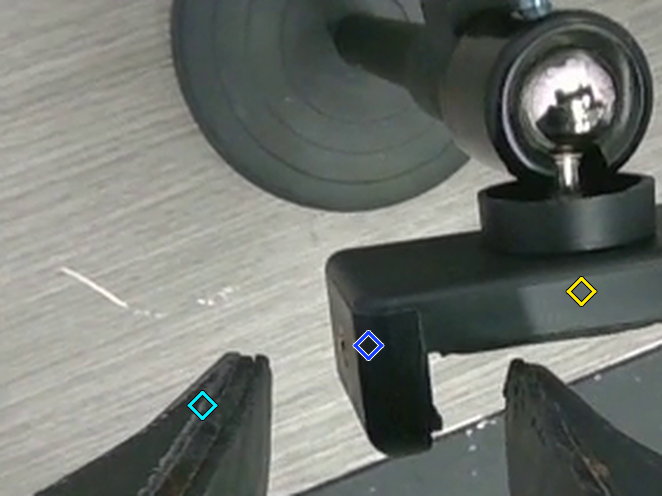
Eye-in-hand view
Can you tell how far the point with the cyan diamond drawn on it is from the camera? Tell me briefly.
Somewhere near 12 cm.
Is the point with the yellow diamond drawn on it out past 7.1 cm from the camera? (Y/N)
Y
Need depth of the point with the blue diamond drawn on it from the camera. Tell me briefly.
Close to 13 cm.
